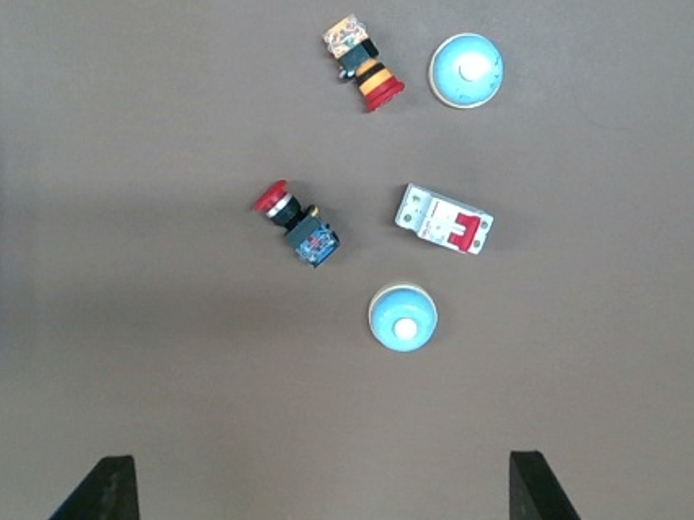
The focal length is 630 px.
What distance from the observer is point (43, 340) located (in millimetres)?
613

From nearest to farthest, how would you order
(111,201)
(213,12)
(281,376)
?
(213,12) → (111,201) → (281,376)

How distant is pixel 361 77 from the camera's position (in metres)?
0.531

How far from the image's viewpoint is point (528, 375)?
619 millimetres

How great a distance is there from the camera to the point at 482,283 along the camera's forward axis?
598 millimetres

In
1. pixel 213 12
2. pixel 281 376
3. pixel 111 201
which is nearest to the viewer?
pixel 213 12

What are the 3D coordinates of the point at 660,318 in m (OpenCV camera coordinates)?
(0.304, 0.056, 0.605)

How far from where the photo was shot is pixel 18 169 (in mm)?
575

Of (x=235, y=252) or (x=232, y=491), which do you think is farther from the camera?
(x=232, y=491)

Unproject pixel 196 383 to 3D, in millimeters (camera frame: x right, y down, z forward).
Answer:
(-145, 119, 622)

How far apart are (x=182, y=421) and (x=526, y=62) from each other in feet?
1.543

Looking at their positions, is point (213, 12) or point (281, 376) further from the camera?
point (281, 376)

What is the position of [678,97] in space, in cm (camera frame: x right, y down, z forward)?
(30.1, -14.7, 55.7)

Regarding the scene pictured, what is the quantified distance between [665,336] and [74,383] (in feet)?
1.894

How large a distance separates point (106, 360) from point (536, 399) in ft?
1.379

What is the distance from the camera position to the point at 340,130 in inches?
22.28

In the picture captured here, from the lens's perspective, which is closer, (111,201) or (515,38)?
(515,38)

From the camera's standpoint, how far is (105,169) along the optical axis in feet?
1.887

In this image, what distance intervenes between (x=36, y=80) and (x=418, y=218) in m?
0.358

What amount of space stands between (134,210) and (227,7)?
20.0 centimetres

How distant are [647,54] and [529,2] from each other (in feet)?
0.383

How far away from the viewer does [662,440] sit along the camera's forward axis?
0.634 metres

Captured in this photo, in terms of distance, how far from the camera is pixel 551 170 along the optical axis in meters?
0.573
